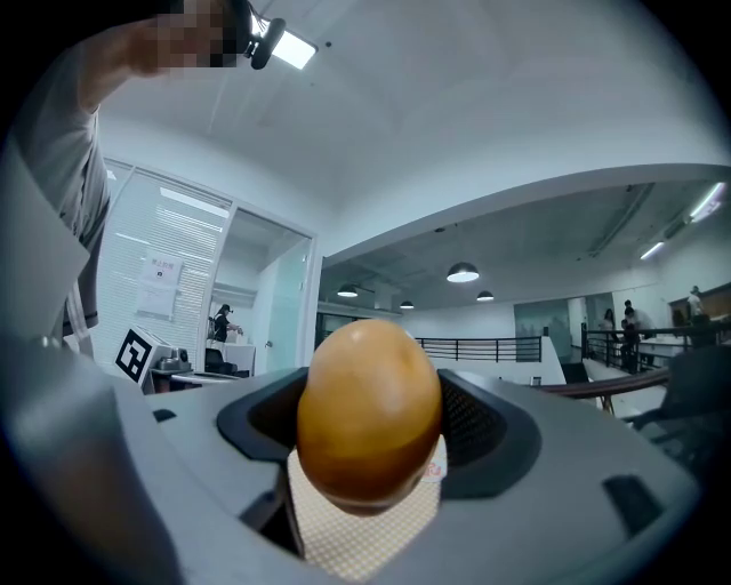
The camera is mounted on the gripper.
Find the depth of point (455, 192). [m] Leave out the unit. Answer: 1.053
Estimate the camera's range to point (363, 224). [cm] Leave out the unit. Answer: 167.2
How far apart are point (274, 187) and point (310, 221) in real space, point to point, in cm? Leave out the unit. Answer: 57.2
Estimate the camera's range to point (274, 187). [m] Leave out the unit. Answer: 1.656
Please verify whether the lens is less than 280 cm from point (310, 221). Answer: yes
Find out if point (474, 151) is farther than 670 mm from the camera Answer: yes
